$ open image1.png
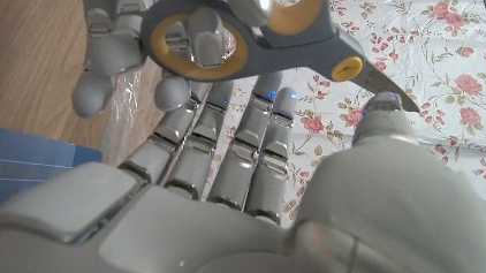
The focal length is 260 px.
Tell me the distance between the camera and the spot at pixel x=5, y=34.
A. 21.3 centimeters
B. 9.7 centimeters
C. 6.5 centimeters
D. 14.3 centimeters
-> A.
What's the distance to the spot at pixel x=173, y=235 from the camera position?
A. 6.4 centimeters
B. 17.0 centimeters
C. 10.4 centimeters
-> A.
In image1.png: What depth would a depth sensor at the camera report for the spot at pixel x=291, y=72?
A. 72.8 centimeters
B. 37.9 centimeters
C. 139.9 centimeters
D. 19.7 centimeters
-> A.
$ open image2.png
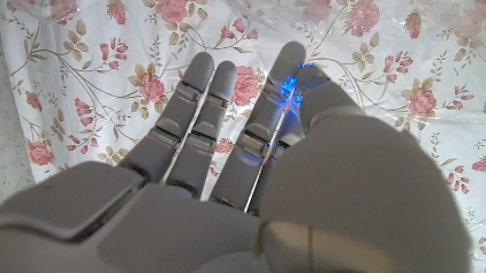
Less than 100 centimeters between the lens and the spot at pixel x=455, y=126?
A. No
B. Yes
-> B.
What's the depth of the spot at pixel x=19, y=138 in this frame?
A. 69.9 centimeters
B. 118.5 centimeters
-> A.
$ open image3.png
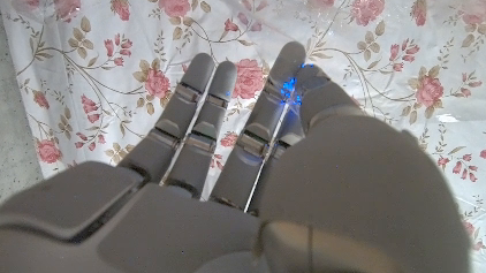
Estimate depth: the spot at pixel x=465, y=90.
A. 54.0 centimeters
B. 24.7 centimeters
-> A.
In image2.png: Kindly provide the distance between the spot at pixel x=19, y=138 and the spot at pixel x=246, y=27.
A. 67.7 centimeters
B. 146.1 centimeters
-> A.
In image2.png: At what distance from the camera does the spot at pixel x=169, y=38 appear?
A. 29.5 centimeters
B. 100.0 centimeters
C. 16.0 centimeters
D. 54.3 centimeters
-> D.
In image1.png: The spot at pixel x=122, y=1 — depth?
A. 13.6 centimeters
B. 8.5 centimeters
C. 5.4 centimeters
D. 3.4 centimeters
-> A.
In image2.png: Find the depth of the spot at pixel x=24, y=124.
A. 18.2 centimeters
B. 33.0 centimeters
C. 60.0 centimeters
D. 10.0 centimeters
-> C.
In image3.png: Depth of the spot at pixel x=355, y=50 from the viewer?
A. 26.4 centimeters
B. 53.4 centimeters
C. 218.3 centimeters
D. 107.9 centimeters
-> B.
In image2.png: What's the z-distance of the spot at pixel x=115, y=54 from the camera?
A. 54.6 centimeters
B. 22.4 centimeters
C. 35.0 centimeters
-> A.
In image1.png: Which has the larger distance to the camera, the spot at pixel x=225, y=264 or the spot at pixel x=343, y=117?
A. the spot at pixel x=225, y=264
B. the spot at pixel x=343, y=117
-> B.
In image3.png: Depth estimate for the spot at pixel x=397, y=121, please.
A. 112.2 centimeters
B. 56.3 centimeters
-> B.
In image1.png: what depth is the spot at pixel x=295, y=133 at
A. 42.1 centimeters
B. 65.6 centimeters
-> B.
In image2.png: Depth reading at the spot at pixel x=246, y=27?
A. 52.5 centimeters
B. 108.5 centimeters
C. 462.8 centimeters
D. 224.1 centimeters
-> A.
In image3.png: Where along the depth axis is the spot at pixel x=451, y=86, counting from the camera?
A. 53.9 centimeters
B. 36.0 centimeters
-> A.
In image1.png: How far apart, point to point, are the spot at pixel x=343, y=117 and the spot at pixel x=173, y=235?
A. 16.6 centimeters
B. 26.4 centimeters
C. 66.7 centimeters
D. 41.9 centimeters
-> C.
